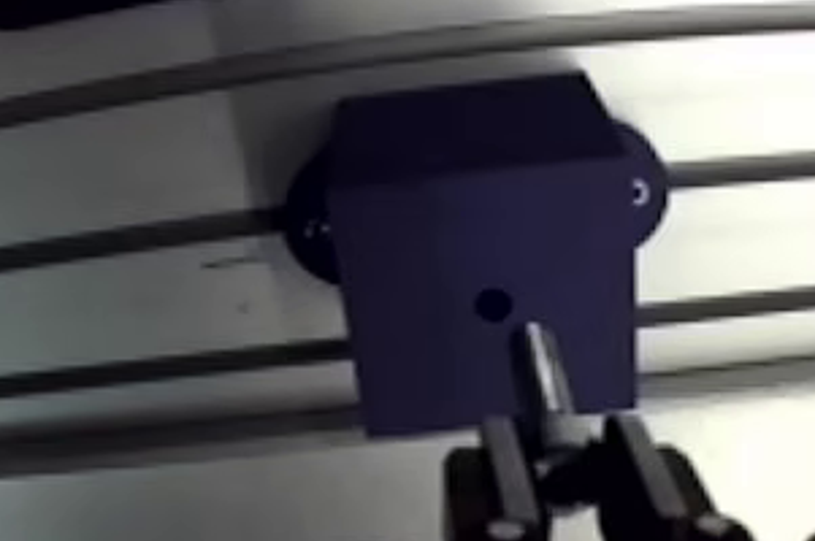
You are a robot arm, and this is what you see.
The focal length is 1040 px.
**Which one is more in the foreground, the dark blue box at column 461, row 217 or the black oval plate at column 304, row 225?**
The dark blue box

